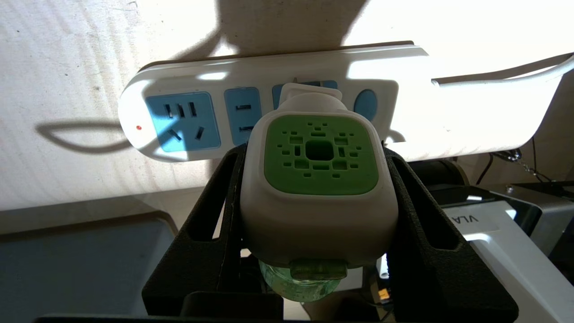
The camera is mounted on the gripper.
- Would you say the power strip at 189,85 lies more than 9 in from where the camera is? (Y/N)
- N
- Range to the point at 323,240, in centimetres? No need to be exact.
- Close to 8 cm.
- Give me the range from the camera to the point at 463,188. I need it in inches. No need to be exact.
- The camera is 18 in from the point at 463,188.
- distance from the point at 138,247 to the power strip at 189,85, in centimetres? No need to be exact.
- Somewhere around 126 cm.
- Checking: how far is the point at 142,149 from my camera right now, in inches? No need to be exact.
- Estimated at 7 in.
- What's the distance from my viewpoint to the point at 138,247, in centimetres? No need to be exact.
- Estimated at 120 cm.
